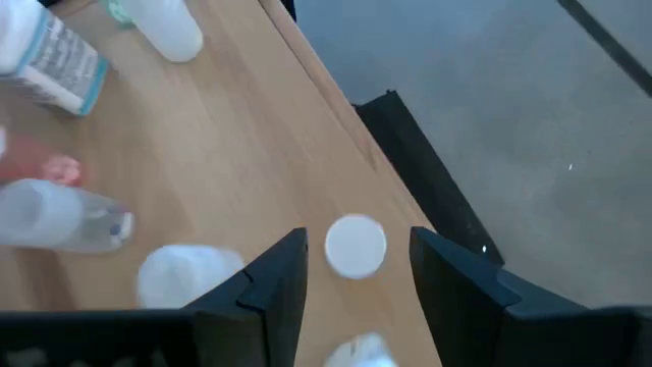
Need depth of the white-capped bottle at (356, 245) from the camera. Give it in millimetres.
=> The depth is 196 mm.
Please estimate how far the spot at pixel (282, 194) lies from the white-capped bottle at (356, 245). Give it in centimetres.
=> 5.6 cm or so.
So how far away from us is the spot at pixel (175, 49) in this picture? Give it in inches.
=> Close to 8.7 in.
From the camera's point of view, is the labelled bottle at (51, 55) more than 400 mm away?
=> no
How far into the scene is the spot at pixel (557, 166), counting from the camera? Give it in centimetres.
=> About 118.4 cm.
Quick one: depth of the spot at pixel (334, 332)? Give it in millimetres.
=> That's 189 mm.
